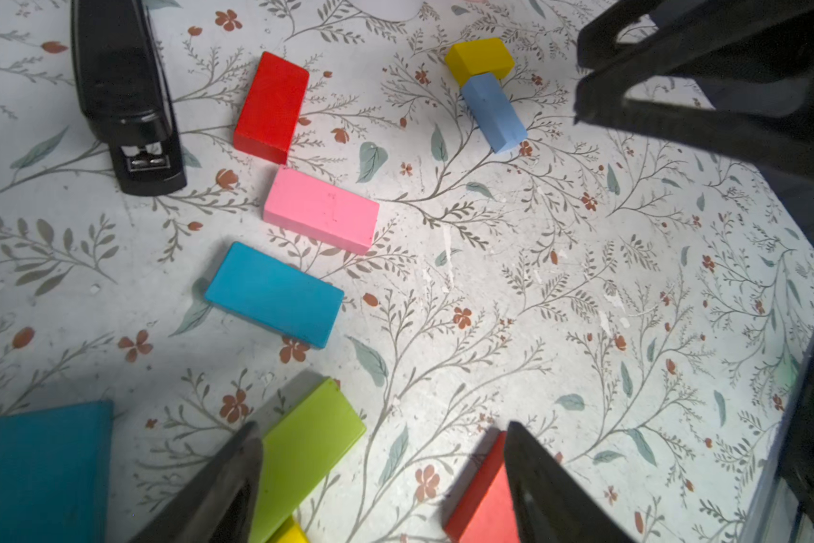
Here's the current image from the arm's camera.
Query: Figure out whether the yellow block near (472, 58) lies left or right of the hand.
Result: Right, that's it.
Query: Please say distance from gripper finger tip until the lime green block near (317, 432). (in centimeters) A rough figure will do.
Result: roughly 6 cm
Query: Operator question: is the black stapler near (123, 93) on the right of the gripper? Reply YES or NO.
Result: NO.
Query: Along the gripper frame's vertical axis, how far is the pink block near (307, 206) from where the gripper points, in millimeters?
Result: The up/down offset of the pink block near (307, 206) from the tool axis, in the gripper's own frame, is 32 mm up.
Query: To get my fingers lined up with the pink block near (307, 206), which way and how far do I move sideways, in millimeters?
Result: Should be 40 mm left.
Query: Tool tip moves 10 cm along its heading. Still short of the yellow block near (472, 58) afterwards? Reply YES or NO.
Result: YES.
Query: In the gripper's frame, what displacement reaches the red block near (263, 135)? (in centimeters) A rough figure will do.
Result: The fingertips will meet the red block near (263, 135) after a gripper-frame move of 7 cm left, 6 cm up and 12 cm forward.
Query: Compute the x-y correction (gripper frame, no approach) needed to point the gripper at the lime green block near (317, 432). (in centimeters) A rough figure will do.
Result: The alignment correction needed for the lime green block near (317, 432) in gripper coordinates is 3 cm left and 4 cm down.
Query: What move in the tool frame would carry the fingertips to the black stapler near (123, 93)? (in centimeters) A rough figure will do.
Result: Measured from the fingertips in the tool frame, the black stapler near (123, 93) lies 10 cm left, 8 cm up and 8 cm forward.
